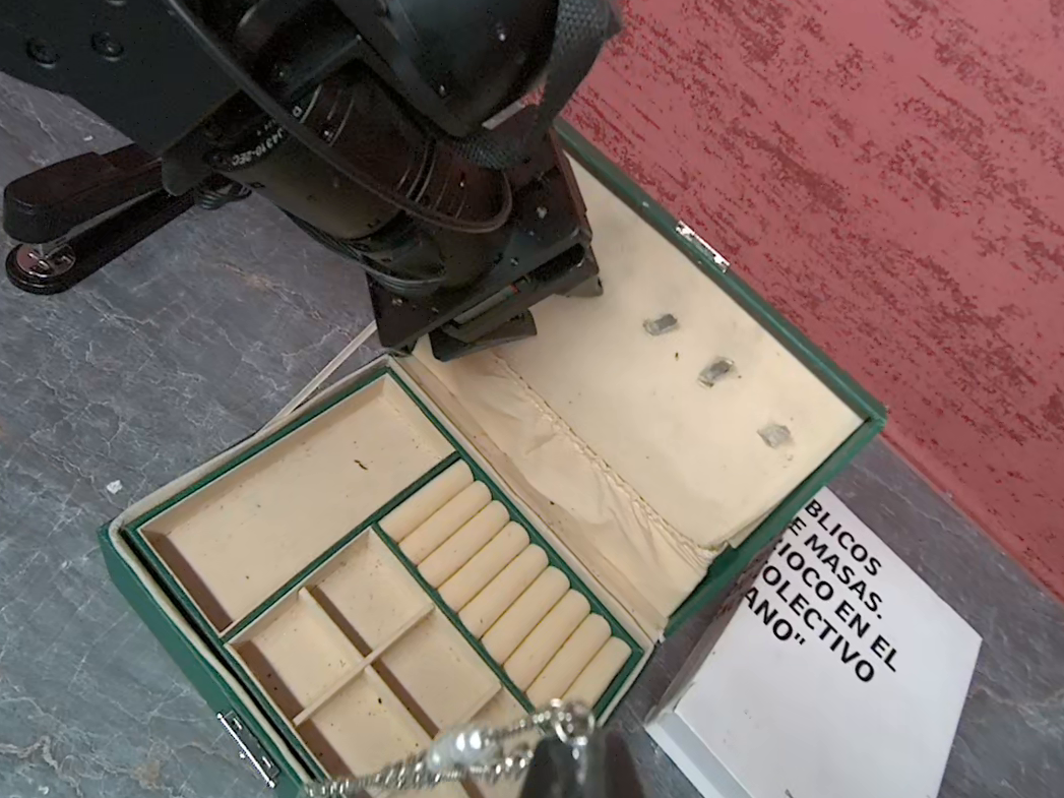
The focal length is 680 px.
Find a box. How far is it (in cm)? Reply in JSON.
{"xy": [445, 554], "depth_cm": 36.8}
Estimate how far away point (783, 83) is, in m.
0.583
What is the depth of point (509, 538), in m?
0.387
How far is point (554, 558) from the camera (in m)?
0.392
